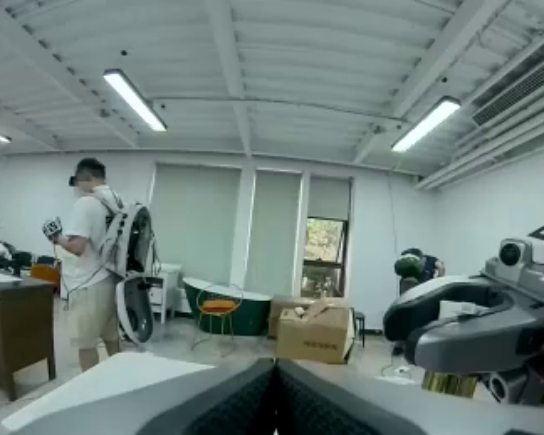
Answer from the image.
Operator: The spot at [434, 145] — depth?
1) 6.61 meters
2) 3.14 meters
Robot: 2
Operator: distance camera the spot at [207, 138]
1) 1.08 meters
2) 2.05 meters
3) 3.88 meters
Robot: 3
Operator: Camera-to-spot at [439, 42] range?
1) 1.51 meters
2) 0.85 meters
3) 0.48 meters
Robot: 1
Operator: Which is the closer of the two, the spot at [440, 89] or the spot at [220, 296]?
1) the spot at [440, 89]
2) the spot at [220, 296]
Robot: 1
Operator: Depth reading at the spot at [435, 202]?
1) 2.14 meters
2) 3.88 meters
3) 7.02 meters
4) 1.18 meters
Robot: 2
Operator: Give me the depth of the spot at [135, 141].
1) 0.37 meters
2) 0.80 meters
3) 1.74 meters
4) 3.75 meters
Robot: 4
